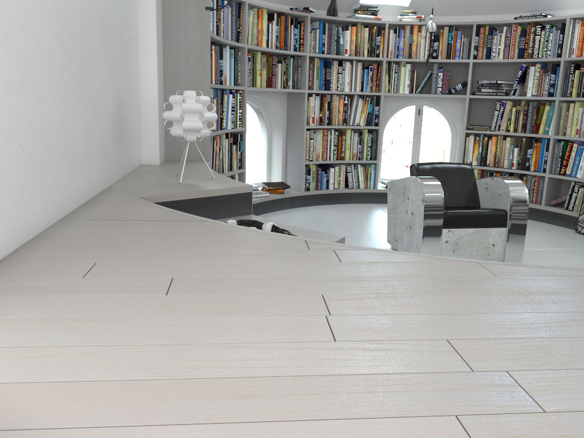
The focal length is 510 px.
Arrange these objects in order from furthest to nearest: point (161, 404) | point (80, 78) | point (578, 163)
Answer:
point (578, 163)
point (80, 78)
point (161, 404)

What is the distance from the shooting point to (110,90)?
275 centimetres

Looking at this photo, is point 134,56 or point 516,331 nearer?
point 516,331

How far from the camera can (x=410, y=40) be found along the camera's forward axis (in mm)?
5637

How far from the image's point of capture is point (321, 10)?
18.6 ft

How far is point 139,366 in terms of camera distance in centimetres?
95

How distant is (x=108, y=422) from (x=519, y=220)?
11.5ft

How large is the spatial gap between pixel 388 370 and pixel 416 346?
127 millimetres

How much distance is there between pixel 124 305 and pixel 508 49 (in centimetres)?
526

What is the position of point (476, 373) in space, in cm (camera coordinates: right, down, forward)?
(35, 32, 96)

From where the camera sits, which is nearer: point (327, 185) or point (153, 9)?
point (153, 9)

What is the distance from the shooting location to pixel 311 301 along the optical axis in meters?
1.27

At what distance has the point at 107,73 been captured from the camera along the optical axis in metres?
2.69

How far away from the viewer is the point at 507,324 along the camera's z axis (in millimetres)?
1177

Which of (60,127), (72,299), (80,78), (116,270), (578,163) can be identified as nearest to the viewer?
(72,299)

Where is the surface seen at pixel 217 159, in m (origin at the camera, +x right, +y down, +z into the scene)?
(-0.65, -0.39, 4.41)

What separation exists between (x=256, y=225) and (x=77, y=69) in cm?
111

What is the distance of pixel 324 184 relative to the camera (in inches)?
227

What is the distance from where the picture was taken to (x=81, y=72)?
7.40 ft

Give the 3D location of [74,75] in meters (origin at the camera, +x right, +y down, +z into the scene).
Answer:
(-0.93, -0.55, 2.17)

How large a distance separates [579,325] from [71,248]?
4.81 feet

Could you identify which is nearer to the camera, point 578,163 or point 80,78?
point 80,78

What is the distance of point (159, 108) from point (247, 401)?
309 cm
